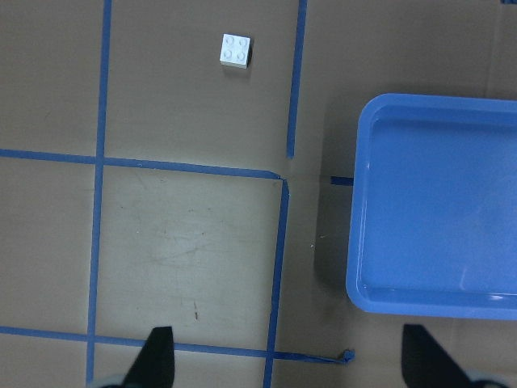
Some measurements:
the small white studded plastic brick near column 236, row 46 width (real)	31 mm
